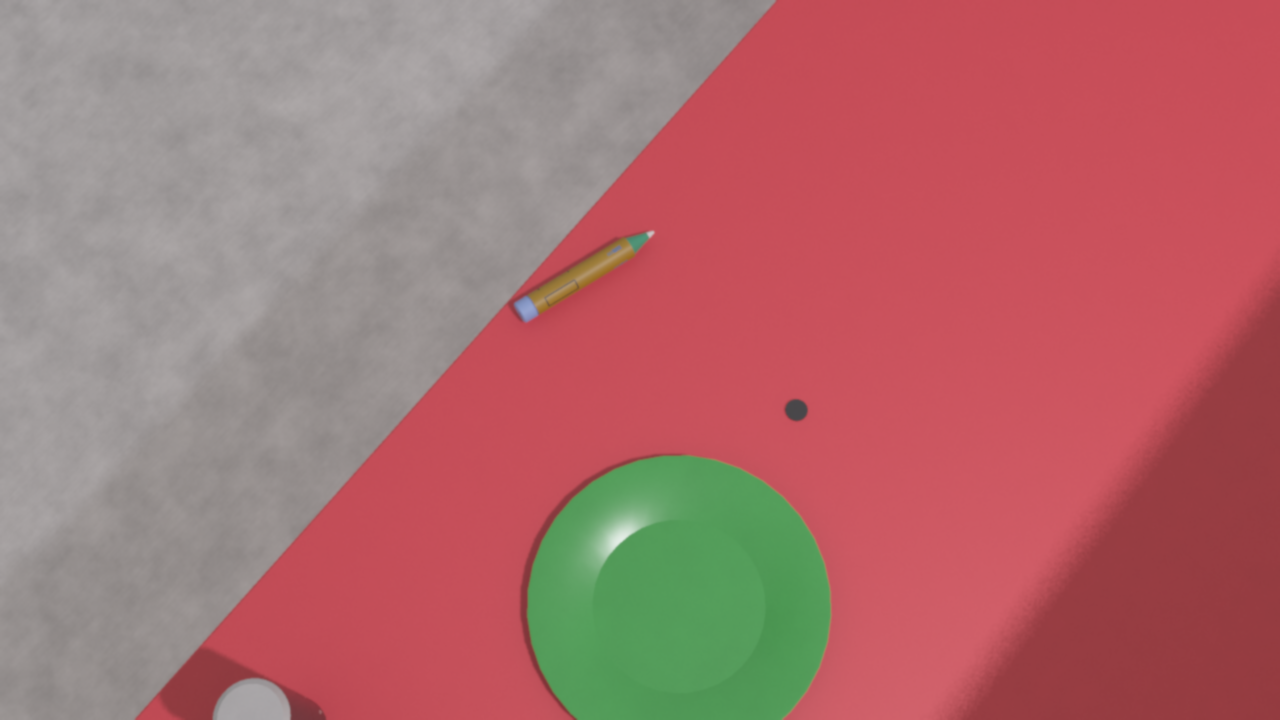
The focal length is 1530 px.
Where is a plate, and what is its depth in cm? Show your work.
Pixel: (679, 596)
Edge pixels: (528, 588), (829, 588)
Span in pixels = 829 - 528 = 301 px
True span ≈ 23.3 cm
Distance from the camera = focal length · true span / span in pixels = 1530 · 23.3 / 301 = 118.4 cm
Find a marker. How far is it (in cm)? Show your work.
Pixel: (580, 276)
Edge pixels: (518, 313), (653, 231)
Span in pixels = √((653 - 518)² + (313 - 231)²) = 158 px
True span ≈ 13.3 cm
Distance from the camera = focal length · true span / span in pixels = 1530 · 13.3 / 158 = 128.8 cm
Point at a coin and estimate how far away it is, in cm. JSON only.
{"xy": [796, 410], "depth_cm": 124.3}
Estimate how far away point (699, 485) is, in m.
1.215
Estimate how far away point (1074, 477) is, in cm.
122.6
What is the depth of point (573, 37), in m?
2.107
